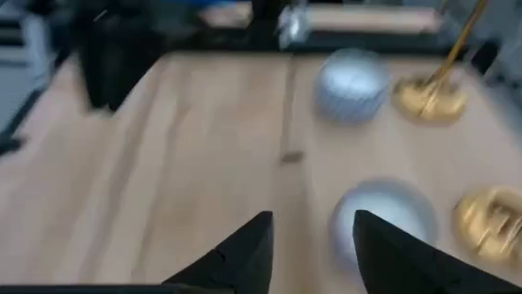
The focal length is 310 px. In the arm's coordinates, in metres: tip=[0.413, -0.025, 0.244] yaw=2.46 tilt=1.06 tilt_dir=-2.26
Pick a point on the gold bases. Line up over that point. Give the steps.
Gold bases: pixel (503, 225)
Where the gripper would land: below the picture
Offset right in the picture ≈ 0.142 m
Offset up in the picture ≈ 0.050 m
Picture right, in the arm's axes = (cos(yaw), sin(yaw)) = (cos(2.46), sin(2.46)) = (-0.777, 0.630)
Picture up, in the arm's axes = (-sin(yaw), cos(yaw)) = (-0.630, -0.777)
Move = offset right · picture right + offset up · picture up = 0.142 · (-0.777, 0.630) + 0.050 · (-0.630, -0.777) = (-0.142, 0.051) m
Goal = tip + move = (0.413, -0.025) + (-0.142, 0.051) = (0.271, 0.026) m
Length of the move = √((-0.142)² + 0.051²) = 0.151 m
Already lined up (within 0.02 m)? 0.151 ≥ 0.02, so no
